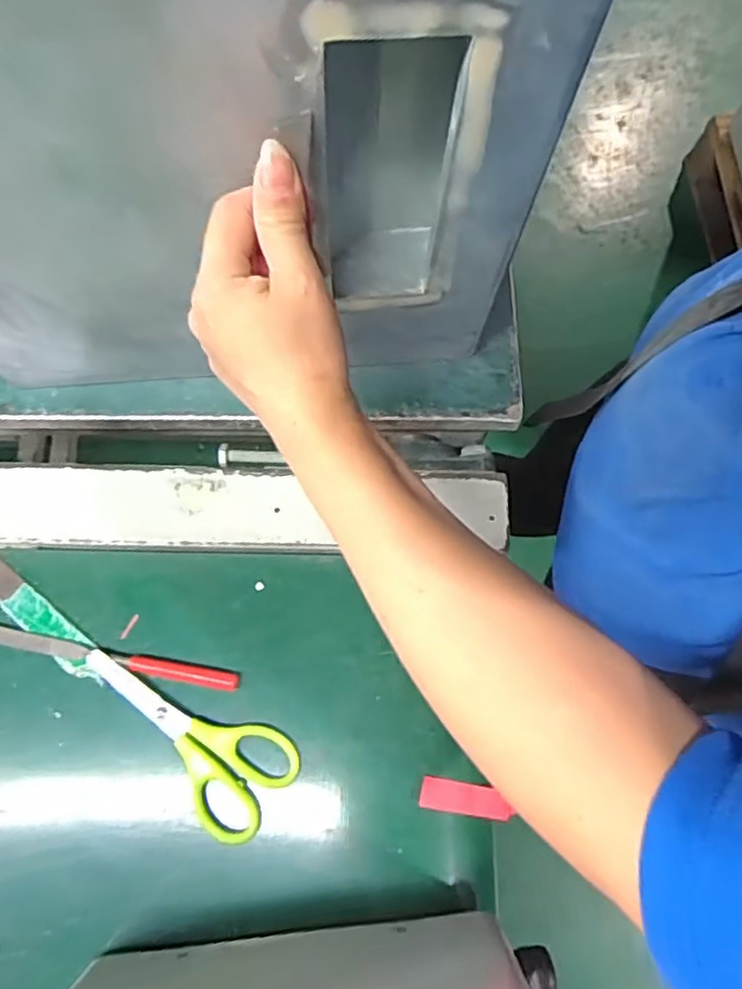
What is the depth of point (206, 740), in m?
0.35
